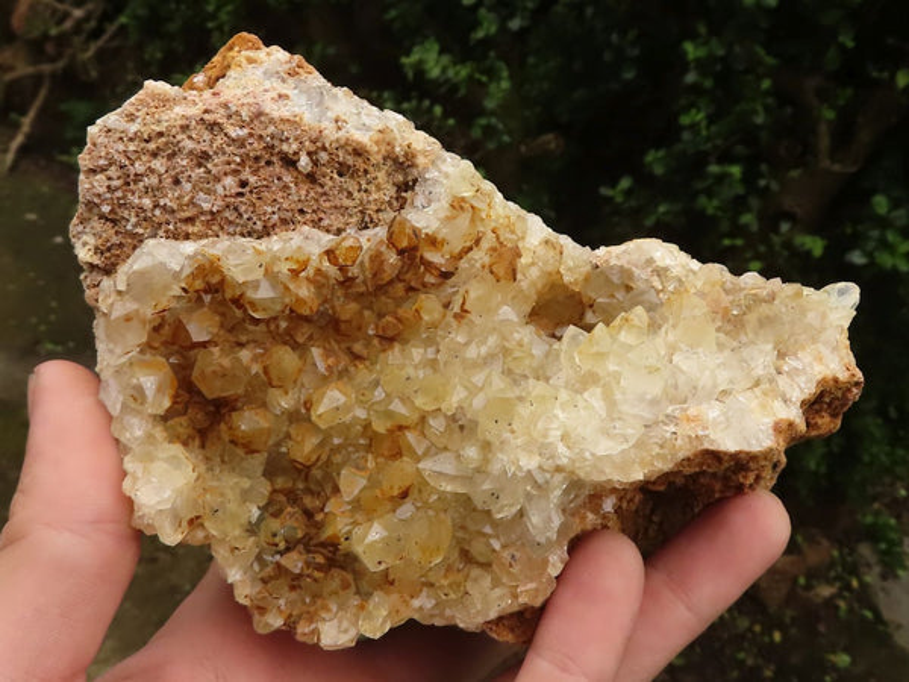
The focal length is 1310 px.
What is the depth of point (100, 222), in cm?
24.7
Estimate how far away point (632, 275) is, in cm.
25.7
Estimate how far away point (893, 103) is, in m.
0.341
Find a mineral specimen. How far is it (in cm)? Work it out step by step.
Pixel: (411, 362)
Opposite edges: (84, 265), (780, 466)
Apparent size = √((780 - 84)² + (466 - 265)²) = 724 px
Real size ≈ 13.7 cm
Depth = focal length × real size / apparent size = 1310 × 13.7 / 724 = 24.8 cm
